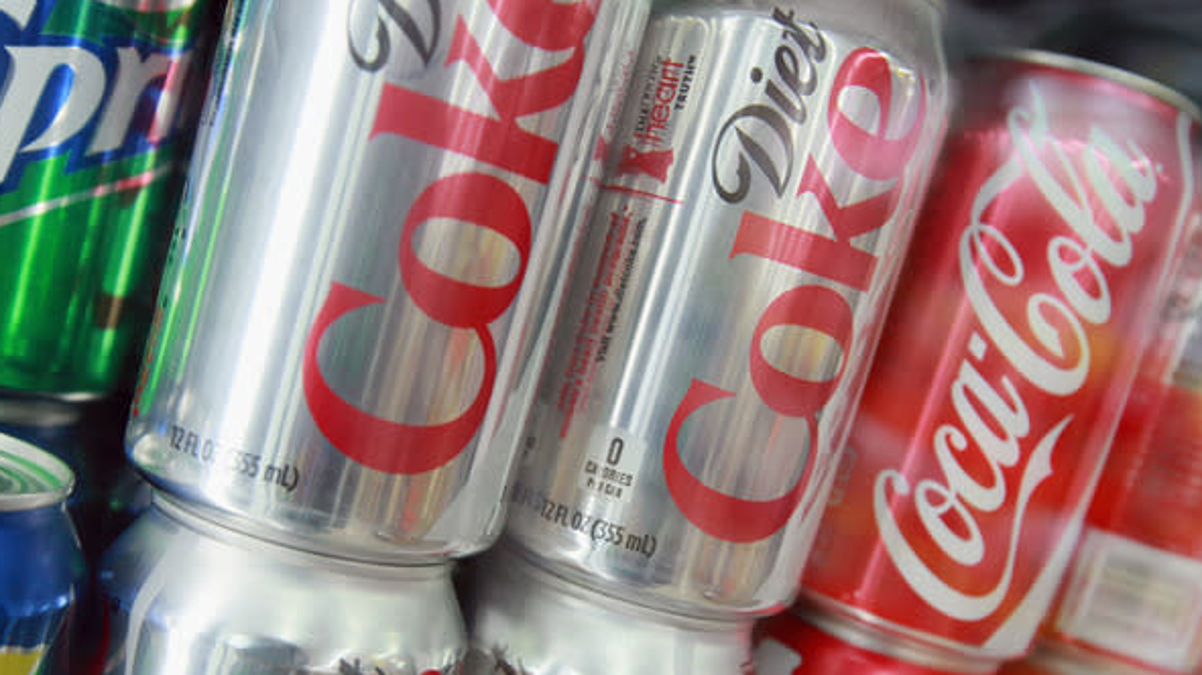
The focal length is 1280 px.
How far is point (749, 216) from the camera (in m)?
0.237
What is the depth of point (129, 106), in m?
0.225
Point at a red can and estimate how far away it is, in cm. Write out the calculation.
Position in the image: (1007, 354)
Endpoints: (910, 635), (1105, 70)
Size in pixels = √((1105 - 910)² + (635 - 70)²) = 598 px
Real size ≈ 12.6 cm
Depth = focal length × real size / size in pixels = 1280 × 12.6 / 598 = 27.0 cm
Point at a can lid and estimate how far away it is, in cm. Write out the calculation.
Position in the image: (1099, 74)
Endpoints: (985, 51), (1200, 108)
Size in pixels = √((1200 - 985)² + (108 - 51)²) = 222 px
Real size ≈ 4.7 cm
Depth = focal length × real size / size in pixels = 1280 × 4.7 / 222 = 27.1 cm
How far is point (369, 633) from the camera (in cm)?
22.3
